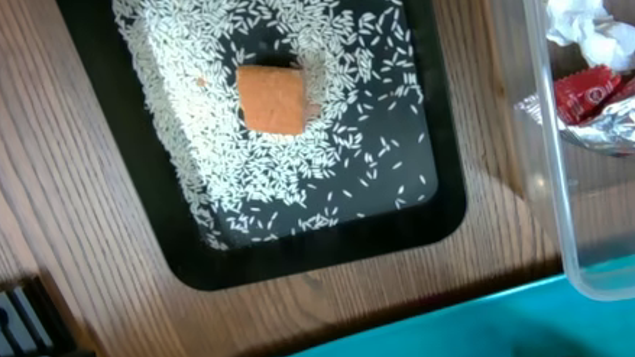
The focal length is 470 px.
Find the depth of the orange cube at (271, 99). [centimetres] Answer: That's 27.2 centimetres.
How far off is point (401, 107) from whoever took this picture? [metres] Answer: About 0.291 metres from the camera.
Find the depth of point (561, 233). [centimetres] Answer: Roughly 21.1 centimetres.
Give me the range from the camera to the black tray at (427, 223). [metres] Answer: It's 0.297 metres away.
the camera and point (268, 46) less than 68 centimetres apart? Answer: yep
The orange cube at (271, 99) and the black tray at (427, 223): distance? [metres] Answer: Looks like 0.124 metres.
